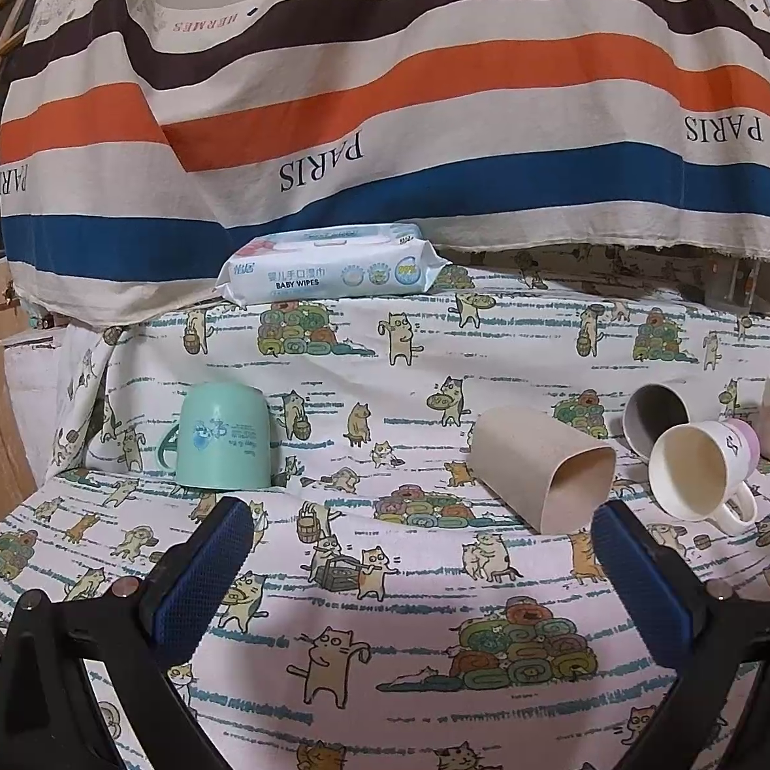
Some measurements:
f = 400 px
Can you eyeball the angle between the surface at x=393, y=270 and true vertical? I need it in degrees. 10°.
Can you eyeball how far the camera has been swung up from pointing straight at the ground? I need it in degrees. 72°.
